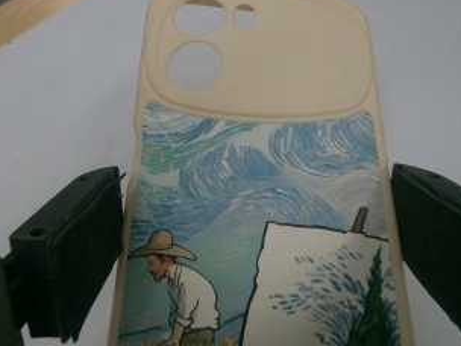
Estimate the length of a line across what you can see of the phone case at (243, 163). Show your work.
Physical size ~ 6.5 cm
Edge pixels: (135, 163), (385, 163)
Size in the image = 385 - 135 = 250 px
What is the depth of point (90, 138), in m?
0.178
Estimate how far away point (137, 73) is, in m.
0.201
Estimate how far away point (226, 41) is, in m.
0.096
